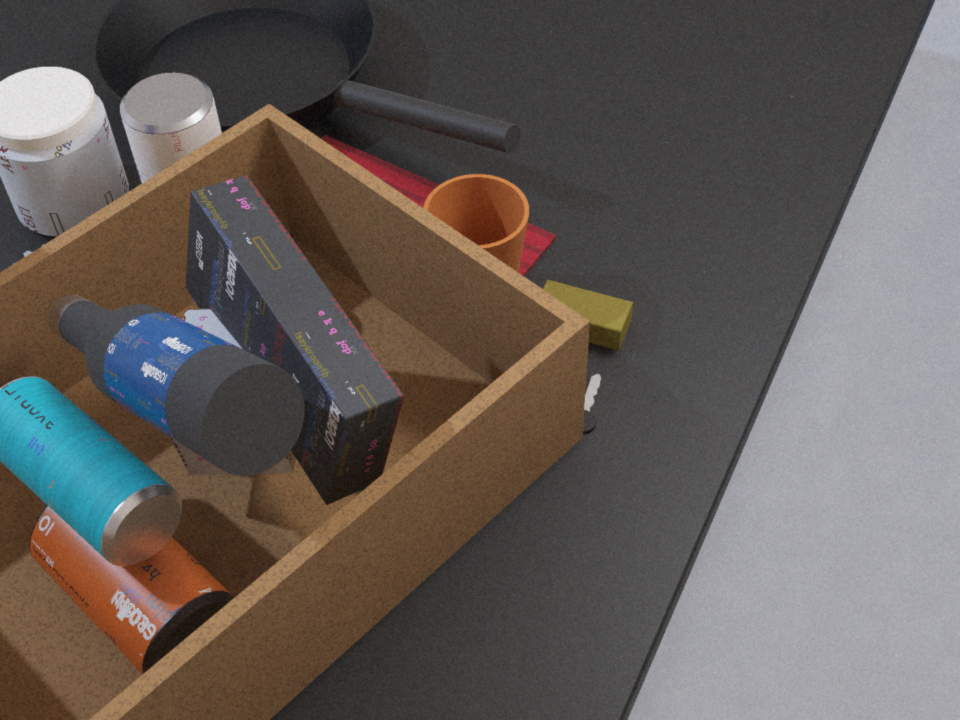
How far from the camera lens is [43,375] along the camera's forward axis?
881 millimetres

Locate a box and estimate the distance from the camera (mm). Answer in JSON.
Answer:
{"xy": [293, 334], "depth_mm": 723}

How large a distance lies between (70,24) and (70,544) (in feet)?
2.01

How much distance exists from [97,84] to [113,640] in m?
0.57

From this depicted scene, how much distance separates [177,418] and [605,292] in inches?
15.52

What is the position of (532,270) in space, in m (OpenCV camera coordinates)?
(0.040, -0.068, 0.975)

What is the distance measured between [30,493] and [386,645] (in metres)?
0.26

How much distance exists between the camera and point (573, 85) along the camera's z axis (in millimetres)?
1111

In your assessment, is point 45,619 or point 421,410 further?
point 421,410

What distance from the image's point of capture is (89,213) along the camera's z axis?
3.262 feet

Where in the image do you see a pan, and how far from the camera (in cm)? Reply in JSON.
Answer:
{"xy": [271, 62], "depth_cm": 113.5}

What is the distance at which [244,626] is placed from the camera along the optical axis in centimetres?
66.9

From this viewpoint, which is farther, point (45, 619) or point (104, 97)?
point (104, 97)

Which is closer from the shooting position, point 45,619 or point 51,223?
point 45,619

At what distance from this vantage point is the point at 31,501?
848mm

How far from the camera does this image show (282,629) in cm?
70.2

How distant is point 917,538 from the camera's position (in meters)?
1.53

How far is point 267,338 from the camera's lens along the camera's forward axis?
75.1cm

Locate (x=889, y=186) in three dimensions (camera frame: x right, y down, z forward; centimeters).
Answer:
(60.6, -25.7, 191.3)
